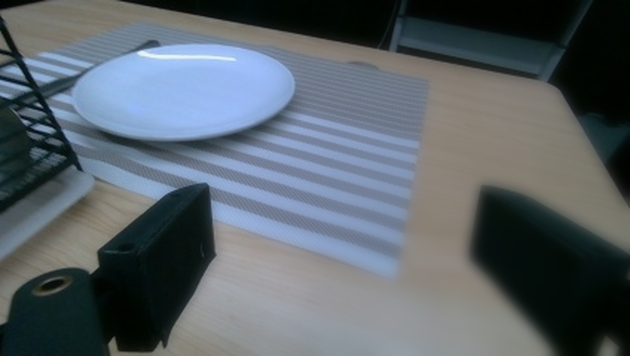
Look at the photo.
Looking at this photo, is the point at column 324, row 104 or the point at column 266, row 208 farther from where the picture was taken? the point at column 324, row 104
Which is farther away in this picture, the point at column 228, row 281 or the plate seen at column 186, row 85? the plate seen at column 186, row 85
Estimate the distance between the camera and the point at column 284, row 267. 188 mm
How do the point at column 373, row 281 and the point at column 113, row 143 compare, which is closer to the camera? the point at column 373, row 281
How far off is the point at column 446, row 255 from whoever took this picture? 202 mm
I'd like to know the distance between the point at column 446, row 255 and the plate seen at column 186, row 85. 295 mm
